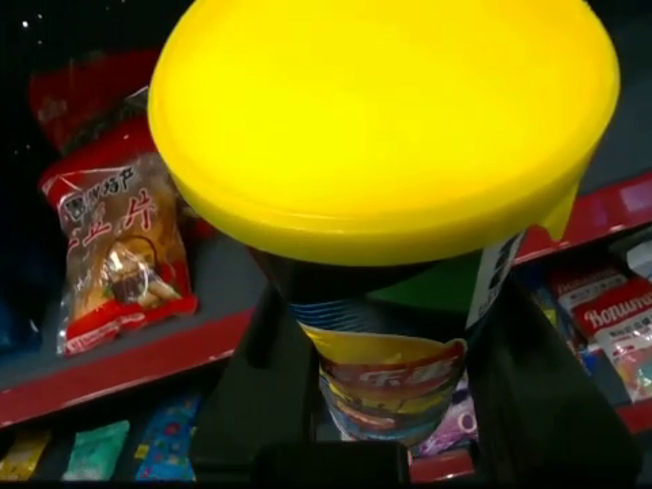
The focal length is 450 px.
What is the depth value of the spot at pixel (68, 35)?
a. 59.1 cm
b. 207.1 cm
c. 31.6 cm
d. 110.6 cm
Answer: a
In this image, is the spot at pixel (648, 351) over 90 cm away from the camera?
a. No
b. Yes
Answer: a
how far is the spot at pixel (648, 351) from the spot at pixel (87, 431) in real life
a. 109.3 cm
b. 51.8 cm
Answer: a
